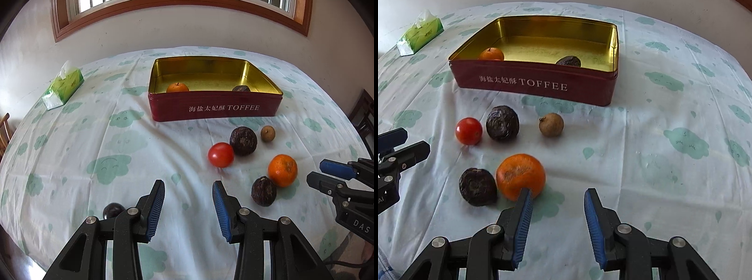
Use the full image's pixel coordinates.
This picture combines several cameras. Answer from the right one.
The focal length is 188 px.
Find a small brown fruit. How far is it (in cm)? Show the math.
Position in the image: (551, 125)
Edges: (538, 125), (564, 125)
Size in pixels = 564 - 538 = 26 px
Real size ≈ 2.6 cm
Distance from the camera = focal length × real size / size in pixels = 188 × 2.6 / 26 = 18.8 cm
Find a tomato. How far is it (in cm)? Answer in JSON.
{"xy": [468, 131], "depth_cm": 18.1}
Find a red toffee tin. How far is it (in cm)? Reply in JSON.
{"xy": [535, 85], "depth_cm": 22.4}
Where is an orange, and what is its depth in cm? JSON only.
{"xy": [520, 176], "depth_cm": 14.4}
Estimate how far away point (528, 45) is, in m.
0.32
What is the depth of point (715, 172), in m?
0.17
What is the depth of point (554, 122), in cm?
18.7
